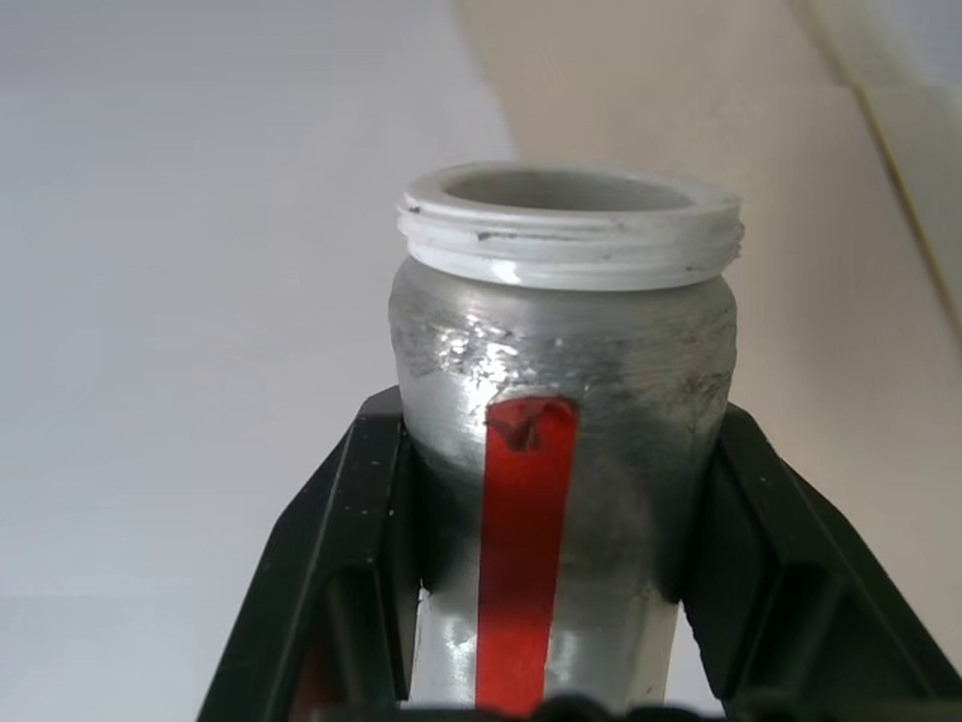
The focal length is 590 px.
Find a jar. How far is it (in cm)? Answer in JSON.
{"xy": [564, 436], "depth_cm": 6.1}
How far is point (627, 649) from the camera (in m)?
0.077
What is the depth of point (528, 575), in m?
0.069
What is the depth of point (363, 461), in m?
0.070
